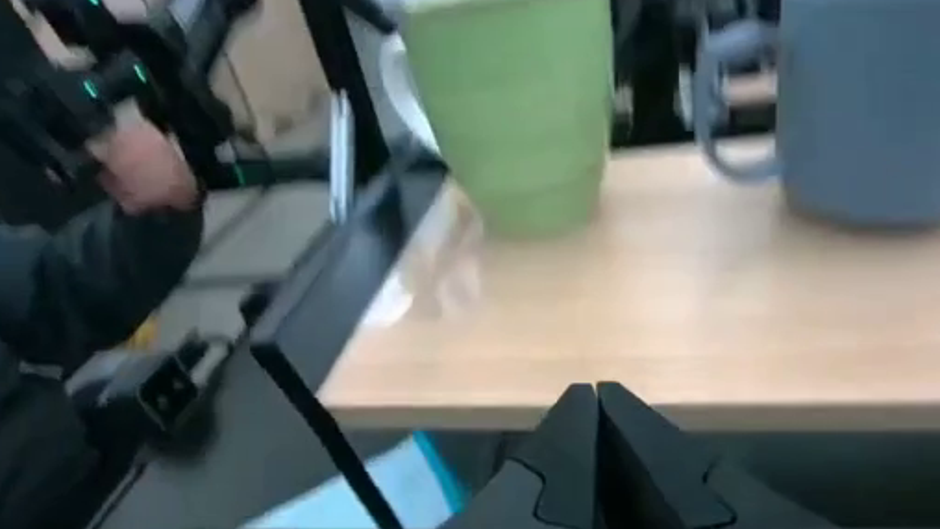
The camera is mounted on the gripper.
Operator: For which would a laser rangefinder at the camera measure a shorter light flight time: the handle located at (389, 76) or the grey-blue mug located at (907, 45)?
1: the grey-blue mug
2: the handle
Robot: 1
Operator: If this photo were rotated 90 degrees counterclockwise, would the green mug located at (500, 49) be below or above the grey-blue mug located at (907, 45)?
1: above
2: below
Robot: 2
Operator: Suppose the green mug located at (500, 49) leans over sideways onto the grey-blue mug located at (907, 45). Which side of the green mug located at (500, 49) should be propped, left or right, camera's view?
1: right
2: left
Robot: 1
